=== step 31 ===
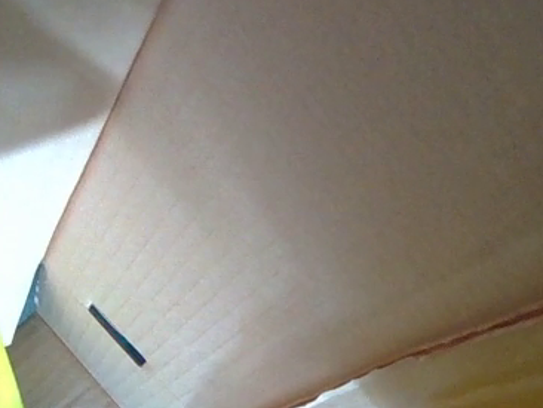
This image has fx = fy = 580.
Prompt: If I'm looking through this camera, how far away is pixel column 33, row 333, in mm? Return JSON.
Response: {"result_mm": 185}

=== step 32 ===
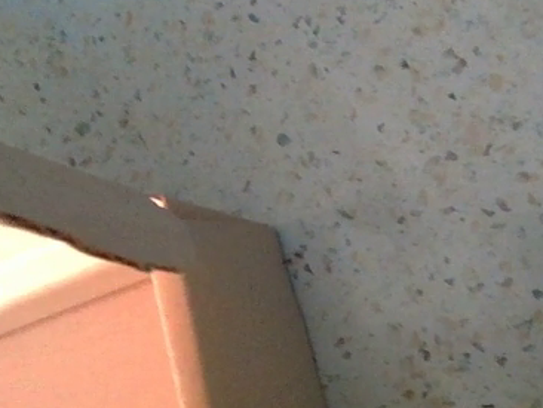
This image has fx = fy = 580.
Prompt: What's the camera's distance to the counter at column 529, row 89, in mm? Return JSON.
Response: {"result_mm": 116}

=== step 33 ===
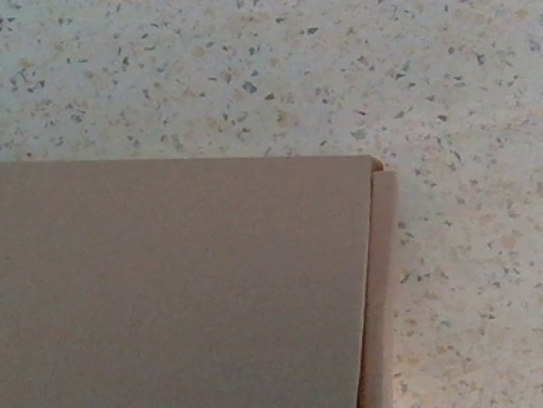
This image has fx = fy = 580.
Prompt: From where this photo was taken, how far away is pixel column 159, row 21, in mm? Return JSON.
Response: {"result_mm": 208}

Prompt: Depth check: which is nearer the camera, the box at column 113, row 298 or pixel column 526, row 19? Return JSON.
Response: {"result": "box at column 113, row 298"}

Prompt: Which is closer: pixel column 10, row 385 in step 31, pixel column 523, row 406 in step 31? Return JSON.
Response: {"result": "pixel column 523, row 406 in step 31"}

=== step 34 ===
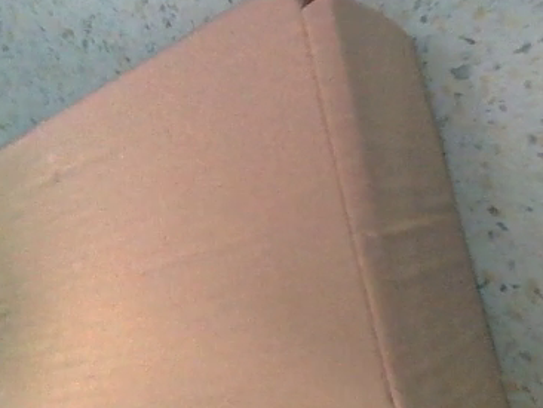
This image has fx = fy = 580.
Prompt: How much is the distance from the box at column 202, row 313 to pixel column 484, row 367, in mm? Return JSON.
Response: {"result_mm": 63}

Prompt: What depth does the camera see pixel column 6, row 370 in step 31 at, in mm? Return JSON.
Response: {"result_mm": 149}

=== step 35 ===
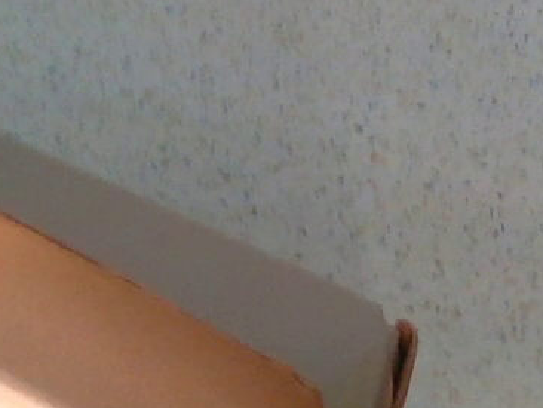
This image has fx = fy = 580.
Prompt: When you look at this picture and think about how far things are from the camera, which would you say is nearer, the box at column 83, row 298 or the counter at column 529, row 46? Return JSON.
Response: {"result": "box"}

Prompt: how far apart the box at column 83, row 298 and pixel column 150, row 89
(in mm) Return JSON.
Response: {"result_mm": 190}

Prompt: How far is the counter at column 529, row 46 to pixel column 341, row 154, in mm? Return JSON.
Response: {"result_mm": 98}

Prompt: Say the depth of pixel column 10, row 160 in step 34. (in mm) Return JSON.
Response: {"result_mm": 168}

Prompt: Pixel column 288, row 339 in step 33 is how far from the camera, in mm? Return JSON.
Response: {"result_mm": 97}

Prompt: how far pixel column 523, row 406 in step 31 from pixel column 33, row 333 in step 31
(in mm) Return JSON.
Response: {"result_mm": 155}

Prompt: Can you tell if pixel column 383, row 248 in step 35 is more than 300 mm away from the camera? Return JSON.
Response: {"result": false}

